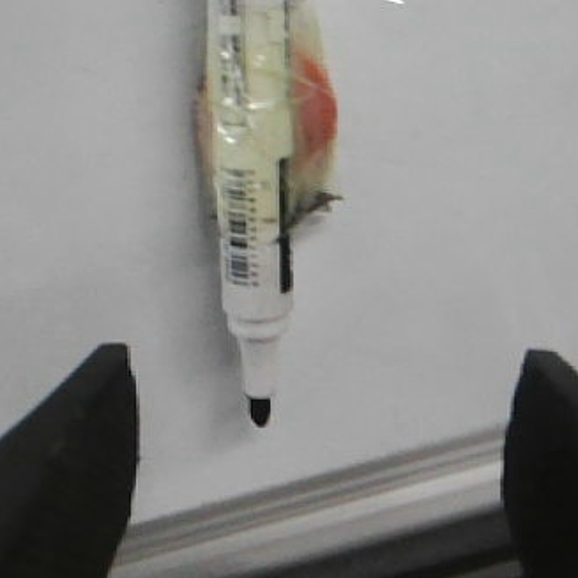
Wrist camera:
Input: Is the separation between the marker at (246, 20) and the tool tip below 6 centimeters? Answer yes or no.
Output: No.
